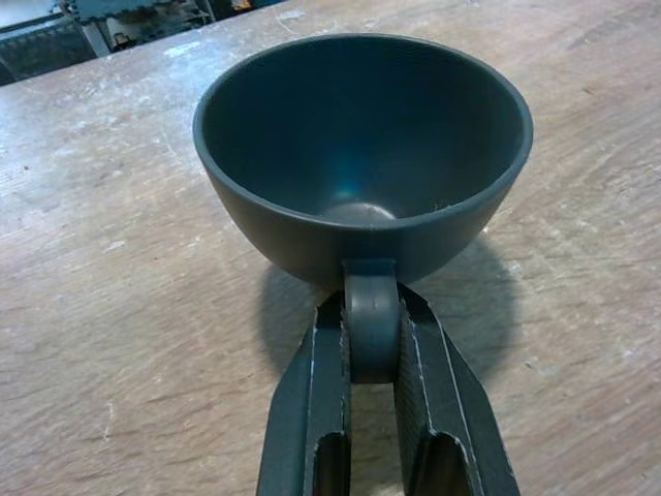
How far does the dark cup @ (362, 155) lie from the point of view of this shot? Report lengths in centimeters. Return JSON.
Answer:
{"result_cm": 16.6}
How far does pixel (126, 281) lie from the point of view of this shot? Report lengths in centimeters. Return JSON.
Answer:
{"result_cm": 17.2}
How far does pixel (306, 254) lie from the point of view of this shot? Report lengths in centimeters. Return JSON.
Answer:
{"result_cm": 9.7}
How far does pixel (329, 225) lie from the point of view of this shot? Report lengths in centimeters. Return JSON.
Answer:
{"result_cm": 8.4}
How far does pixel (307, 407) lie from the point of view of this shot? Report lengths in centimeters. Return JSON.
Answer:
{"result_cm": 6.8}
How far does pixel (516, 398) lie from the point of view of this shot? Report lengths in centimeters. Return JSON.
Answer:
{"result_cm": 11.9}
